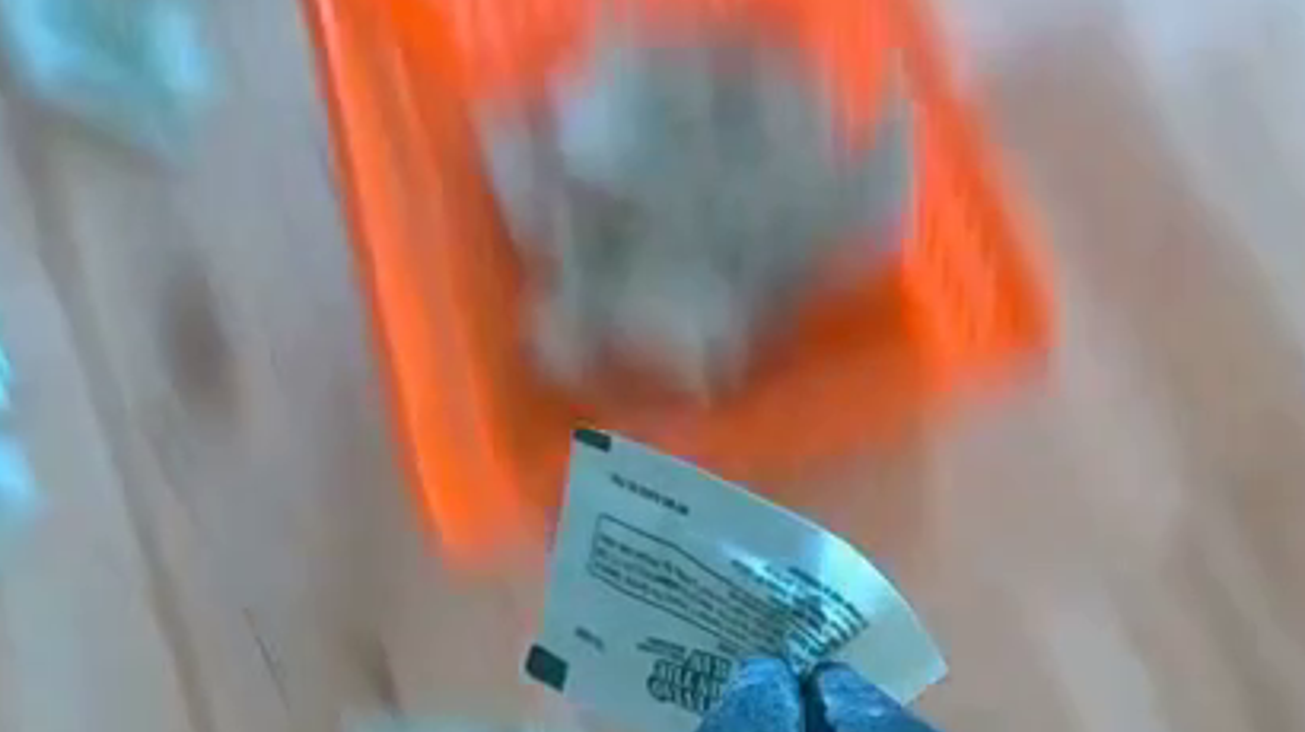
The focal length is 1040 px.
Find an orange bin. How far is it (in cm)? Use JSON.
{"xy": [447, 23], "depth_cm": 24.5}
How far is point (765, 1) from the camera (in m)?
0.249
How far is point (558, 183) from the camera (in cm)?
24.6
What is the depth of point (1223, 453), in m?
0.214
